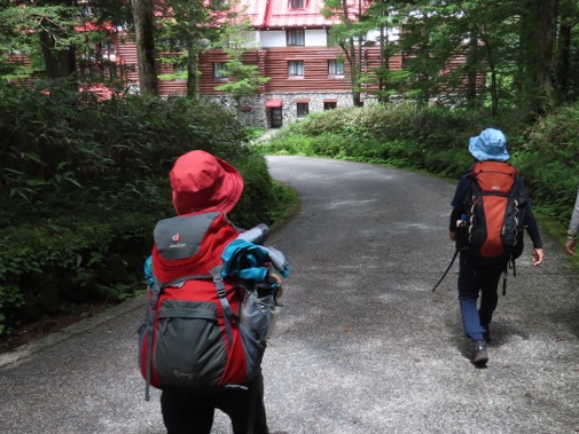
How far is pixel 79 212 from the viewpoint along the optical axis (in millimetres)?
6344

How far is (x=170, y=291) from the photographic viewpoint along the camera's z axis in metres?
2.06

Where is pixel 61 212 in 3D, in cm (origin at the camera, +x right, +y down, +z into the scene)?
(-283, -6, 621)

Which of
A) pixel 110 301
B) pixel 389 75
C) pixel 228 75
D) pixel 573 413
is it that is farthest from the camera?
pixel 228 75

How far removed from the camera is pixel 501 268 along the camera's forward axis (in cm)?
389

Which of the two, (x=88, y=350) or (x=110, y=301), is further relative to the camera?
(x=110, y=301)

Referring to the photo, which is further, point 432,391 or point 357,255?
point 357,255

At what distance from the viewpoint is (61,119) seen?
280 inches

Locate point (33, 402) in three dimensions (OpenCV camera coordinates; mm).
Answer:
(-1918, 1398, 3771)

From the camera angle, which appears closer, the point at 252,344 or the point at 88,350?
the point at 252,344

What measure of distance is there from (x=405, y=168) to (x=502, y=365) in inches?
571

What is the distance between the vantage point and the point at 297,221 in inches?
386

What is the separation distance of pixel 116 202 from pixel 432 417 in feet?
16.8

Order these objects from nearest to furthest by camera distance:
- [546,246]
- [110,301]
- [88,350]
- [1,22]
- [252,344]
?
[252,344] → [88,350] → [110,301] → [546,246] → [1,22]

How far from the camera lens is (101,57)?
1595cm

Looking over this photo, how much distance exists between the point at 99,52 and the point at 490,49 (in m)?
12.6

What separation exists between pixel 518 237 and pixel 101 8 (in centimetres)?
1542

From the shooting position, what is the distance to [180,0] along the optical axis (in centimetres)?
1711

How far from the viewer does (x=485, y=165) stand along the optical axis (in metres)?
3.84

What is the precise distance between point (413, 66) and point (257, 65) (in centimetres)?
2537

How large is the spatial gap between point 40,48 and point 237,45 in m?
23.3

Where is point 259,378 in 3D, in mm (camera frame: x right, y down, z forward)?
(-140, 777, 2359)

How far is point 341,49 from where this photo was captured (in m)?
38.5
